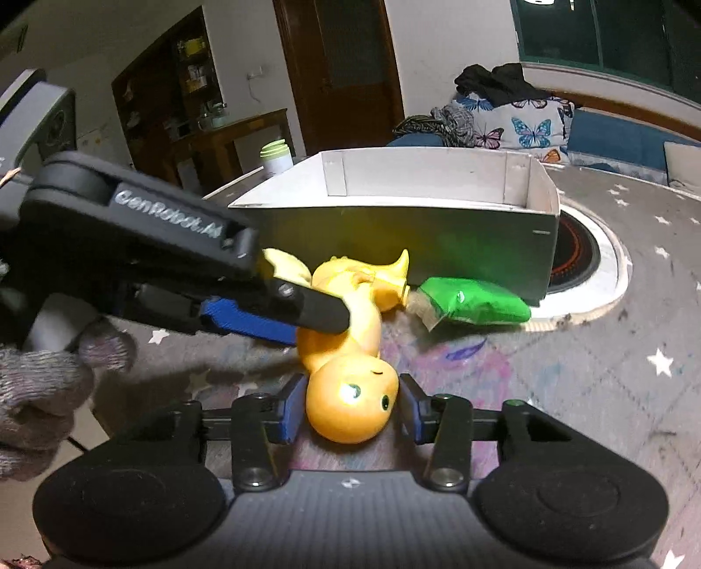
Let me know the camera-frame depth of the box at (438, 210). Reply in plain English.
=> It's about 20 cm away.
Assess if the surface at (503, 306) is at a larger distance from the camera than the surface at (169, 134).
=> no
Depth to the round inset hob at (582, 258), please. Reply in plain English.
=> Roughly 25 cm from the viewpoint.
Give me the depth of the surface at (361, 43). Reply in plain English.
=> 181 cm, roughly.
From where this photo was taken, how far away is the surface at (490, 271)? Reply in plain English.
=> Estimated at 22 cm.
